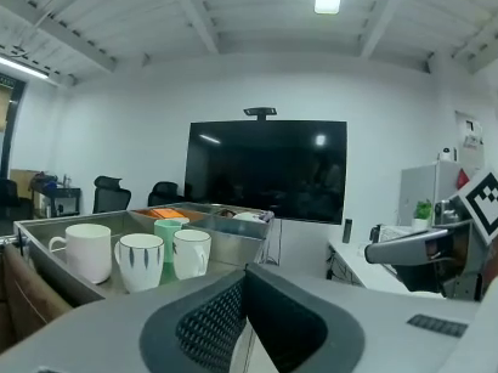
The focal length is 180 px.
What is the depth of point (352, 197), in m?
1.58
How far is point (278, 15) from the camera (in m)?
1.48
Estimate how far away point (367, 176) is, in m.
1.57
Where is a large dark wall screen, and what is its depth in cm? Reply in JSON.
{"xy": [267, 167], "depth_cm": 128.9}
